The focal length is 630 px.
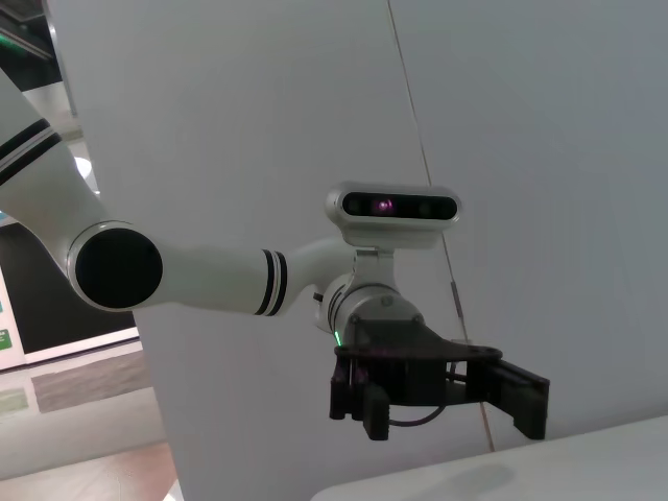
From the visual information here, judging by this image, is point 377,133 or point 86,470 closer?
point 377,133

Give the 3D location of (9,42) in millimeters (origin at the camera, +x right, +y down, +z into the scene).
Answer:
(-2390, -1519, 4600)

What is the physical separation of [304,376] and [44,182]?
460 millimetres

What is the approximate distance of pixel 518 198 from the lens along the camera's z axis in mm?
776

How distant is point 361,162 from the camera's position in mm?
772

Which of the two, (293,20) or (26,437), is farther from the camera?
(26,437)

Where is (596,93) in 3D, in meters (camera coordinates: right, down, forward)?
(0.307, -0.192, 0.767)

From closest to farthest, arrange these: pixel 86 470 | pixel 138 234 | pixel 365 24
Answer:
pixel 138 234
pixel 365 24
pixel 86 470

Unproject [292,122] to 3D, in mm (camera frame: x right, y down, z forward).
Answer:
(-59, -158, 769)

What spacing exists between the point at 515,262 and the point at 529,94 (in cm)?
20.4

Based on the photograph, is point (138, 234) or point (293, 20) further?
point (293, 20)

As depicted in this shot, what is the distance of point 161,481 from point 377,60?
245.6 cm

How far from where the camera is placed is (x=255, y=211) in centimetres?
78.1

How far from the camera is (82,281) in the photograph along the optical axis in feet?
1.421

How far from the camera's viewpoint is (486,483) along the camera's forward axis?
0.702m

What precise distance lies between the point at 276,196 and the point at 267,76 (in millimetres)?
144

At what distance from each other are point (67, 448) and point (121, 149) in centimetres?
310.9

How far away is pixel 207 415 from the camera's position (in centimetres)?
80.9

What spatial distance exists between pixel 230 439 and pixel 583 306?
0.475 m

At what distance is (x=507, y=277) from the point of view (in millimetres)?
784

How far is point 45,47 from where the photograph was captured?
469.2 centimetres

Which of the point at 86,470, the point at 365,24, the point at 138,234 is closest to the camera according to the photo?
the point at 138,234

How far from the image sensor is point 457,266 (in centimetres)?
78.4
